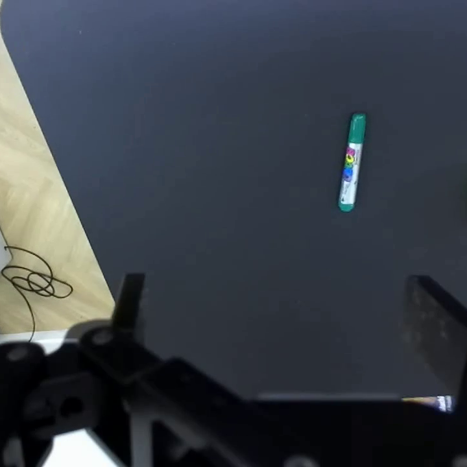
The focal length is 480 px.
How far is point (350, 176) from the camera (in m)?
0.56
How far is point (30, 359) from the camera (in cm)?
10.6
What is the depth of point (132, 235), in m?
0.69
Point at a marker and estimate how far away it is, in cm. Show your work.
Pixel: (359, 119)
Endpoints: (345, 211), (359, 112)
Apparent size = sqrt((359 - 345)^2 + (211 - 112)^2) = 100 px
Real size ≈ 12.0 cm
Distance = focal length * real size / apparent size = 480 * 12.0 / 100 = 57.6 cm
